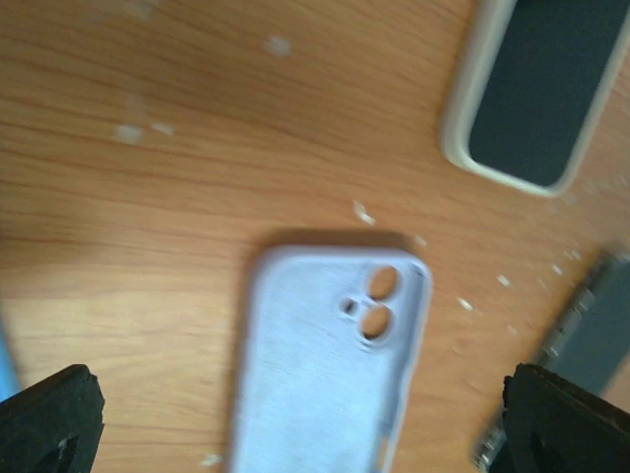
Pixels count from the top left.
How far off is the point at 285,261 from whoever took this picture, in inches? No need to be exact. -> ~6 inches.
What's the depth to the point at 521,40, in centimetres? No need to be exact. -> ~16 centimetres.
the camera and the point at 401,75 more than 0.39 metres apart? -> No.
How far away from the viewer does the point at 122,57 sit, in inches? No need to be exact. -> ~5 inches.
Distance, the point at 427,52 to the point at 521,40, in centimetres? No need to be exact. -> ~4 centimetres.
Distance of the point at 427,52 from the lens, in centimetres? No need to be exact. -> ~16 centimetres.
